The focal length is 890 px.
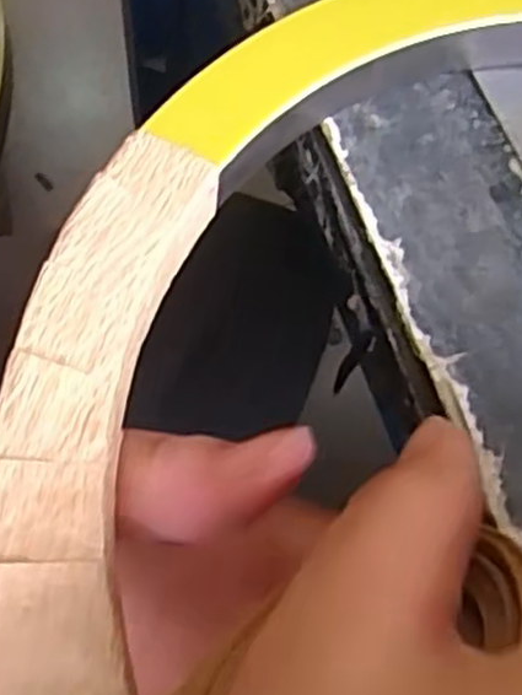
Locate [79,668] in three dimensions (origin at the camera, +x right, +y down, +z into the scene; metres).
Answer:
(-0.025, 0.044, 0.132)

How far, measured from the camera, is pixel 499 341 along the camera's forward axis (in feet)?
0.568

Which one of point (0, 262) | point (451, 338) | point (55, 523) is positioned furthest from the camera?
point (0, 262)

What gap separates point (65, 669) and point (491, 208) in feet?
0.392

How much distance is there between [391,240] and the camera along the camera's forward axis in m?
0.180

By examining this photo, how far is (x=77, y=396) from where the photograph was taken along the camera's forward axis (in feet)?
0.481

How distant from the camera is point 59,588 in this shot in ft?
0.445

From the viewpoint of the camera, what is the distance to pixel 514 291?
0.177 metres

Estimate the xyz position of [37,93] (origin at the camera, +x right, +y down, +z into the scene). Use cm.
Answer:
(-28.2, -32.2, 111.0)

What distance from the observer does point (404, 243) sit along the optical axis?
0.180m

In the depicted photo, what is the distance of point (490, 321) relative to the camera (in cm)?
17.5

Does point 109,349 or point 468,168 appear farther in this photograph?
point 468,168

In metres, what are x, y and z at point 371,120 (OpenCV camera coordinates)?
(0.024, -0.050, 0.191)

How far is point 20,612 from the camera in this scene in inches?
5.28

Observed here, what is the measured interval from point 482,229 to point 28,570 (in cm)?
11.0

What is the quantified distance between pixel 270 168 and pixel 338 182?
10.29 inches

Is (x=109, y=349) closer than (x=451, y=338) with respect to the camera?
Yes

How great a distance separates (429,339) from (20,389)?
0.076m

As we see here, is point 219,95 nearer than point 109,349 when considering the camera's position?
No

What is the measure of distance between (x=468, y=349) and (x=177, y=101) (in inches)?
3.00

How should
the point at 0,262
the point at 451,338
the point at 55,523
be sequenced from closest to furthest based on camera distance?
1. the point at 55,523
2. the point at 451,338
3. the point at 0,262

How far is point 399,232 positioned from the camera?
0.181 metres
